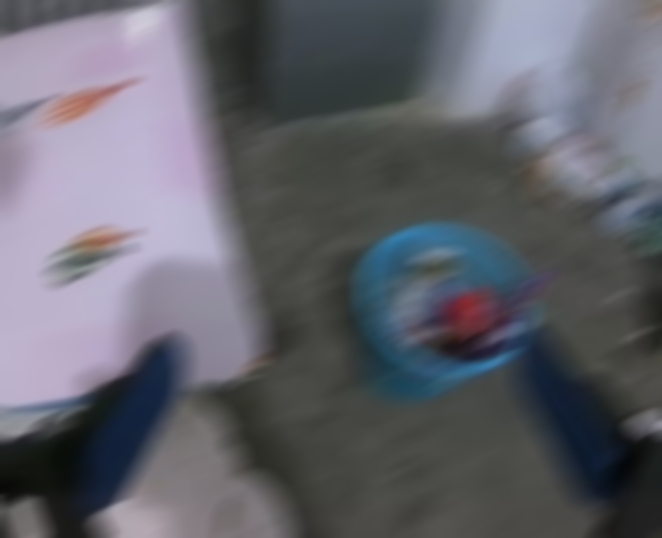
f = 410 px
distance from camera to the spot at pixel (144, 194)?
0.267 m.

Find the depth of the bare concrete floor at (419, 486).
0.600 m.

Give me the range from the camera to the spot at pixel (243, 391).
0.676 m.

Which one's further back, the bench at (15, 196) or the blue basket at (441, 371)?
The blue basket.

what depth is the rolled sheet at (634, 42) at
0.909 m.

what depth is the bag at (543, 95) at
1.202 m.

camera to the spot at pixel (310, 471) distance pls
0.605 m.

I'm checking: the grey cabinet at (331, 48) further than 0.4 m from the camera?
Yes.

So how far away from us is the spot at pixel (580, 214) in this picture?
1.070 m.

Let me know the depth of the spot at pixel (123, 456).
0.074 m.

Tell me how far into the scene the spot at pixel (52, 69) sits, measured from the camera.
0.369 m.

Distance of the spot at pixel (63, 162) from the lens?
0.275 m.

